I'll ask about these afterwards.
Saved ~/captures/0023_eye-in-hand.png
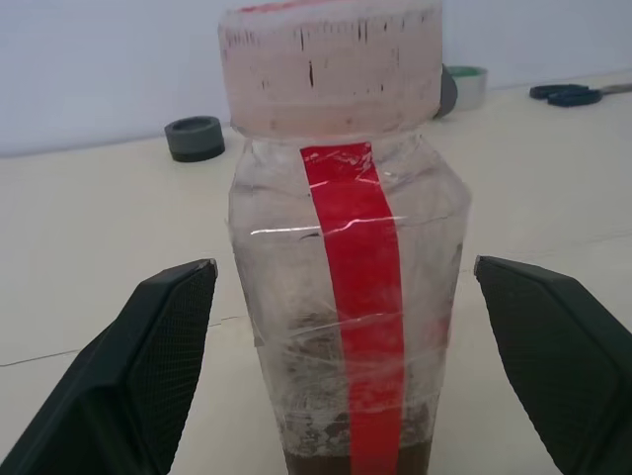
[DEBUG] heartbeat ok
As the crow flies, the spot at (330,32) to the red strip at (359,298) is two inches.
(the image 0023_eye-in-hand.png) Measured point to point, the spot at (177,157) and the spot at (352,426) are seventeen inches apart.
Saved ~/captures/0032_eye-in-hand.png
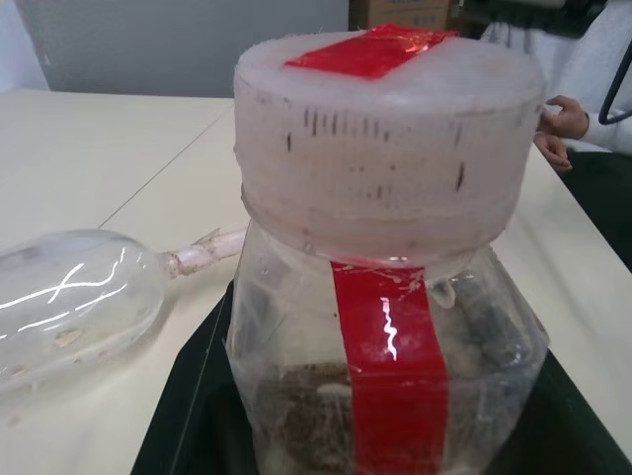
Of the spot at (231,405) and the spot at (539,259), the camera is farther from the spot at (539,259).
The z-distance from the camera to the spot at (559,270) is ten inches.
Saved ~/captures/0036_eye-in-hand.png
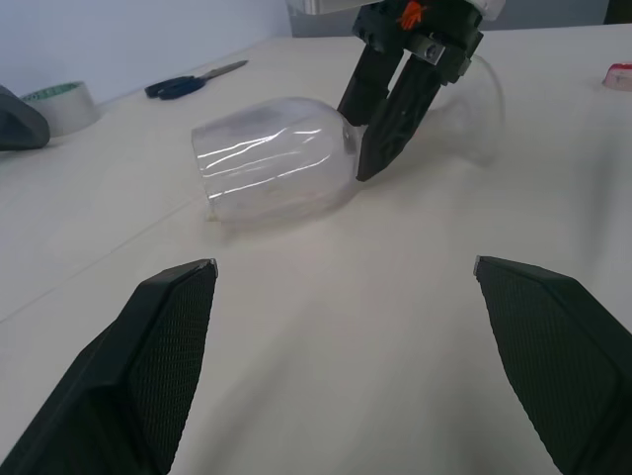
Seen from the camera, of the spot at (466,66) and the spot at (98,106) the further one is the spot at (98,106).
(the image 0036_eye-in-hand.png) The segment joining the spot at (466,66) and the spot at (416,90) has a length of one inch.
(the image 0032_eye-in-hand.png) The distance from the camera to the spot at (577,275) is ten inches.
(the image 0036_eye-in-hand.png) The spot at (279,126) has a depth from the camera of nine inches.
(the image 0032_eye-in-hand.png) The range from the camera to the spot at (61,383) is seven inches.
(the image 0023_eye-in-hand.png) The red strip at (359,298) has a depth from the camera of three inches.
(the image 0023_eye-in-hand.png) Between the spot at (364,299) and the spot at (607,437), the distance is two inches.
